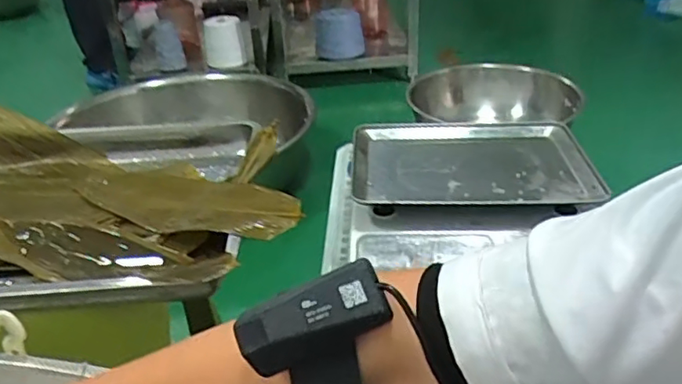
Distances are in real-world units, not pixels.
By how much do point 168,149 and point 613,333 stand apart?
75.9cm

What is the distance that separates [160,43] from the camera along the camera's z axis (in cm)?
226.0

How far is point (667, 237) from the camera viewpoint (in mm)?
215

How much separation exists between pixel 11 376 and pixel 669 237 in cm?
48.6

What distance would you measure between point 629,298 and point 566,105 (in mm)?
976

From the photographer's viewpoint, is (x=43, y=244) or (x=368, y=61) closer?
(x=43, y=244)

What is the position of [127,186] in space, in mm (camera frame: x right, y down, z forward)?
(-276, -8, 761)

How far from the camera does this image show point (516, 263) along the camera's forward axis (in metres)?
0.260

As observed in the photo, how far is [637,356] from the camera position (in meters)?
0.214

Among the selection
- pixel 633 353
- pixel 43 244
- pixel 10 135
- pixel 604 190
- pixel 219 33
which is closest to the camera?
pixel 633 353

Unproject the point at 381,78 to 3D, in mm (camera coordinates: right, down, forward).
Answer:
(174, -489, 2541)

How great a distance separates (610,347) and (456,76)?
3.399ft

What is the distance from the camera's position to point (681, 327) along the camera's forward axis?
20.4 cm

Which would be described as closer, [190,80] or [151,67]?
[190,80]

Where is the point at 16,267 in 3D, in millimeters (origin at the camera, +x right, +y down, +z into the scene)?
(-347, 81, 628)

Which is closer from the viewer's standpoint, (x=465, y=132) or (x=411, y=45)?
(x=465, y=132)

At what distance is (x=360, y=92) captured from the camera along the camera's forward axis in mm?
2422

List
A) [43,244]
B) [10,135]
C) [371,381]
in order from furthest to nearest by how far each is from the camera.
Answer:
[10,135], [43,244], [371,381]

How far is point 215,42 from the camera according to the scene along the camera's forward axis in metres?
2.282

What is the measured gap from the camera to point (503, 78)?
1.161 metres

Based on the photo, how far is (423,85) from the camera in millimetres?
1188

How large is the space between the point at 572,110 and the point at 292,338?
0.940 m

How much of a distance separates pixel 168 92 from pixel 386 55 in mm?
873
